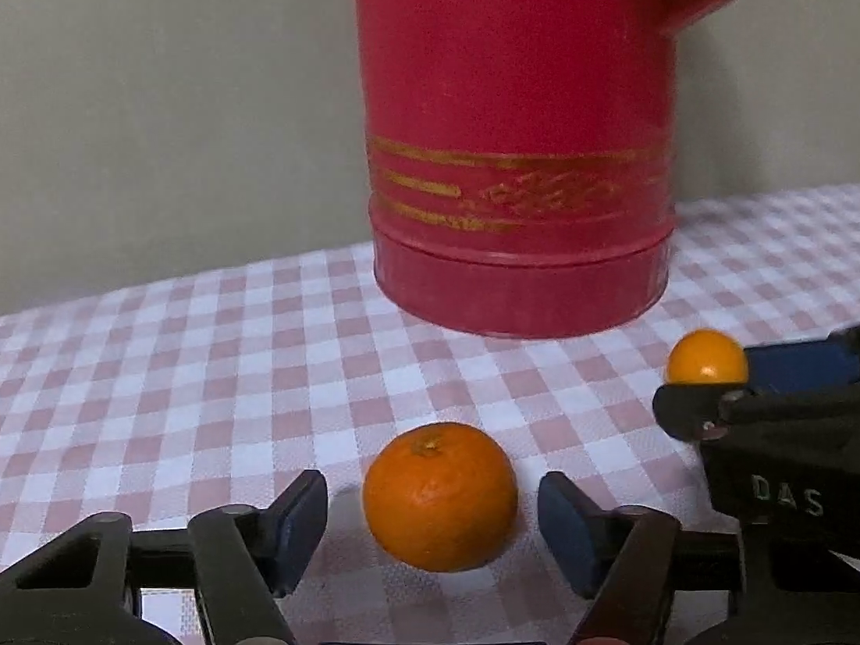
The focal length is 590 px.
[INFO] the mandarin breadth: 1.6 inches
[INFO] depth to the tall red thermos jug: 7.6 inches
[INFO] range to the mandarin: 5.5 inches
